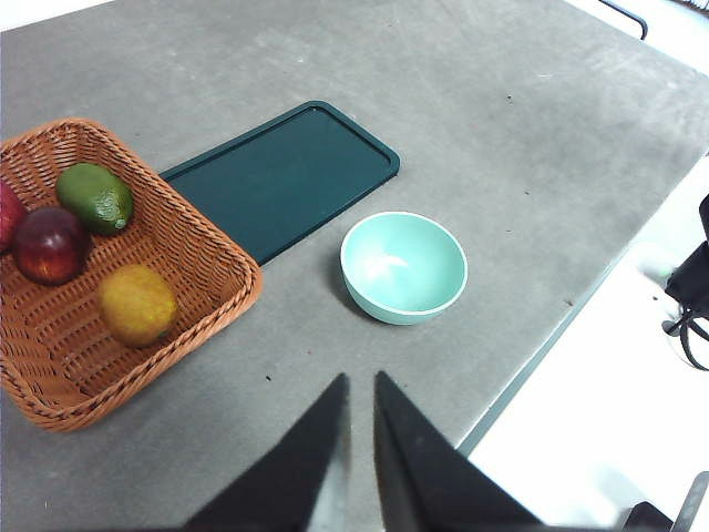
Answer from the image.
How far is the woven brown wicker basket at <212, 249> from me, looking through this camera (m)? about 0.444 m
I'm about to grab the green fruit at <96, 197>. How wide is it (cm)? about 5.1 cm
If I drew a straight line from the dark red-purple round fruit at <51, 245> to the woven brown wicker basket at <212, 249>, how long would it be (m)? about 0.127 m
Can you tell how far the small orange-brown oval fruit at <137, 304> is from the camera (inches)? about 15.8 in
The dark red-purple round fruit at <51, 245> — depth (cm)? about 41.7 cm
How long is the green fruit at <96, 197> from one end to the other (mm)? about 75 mm
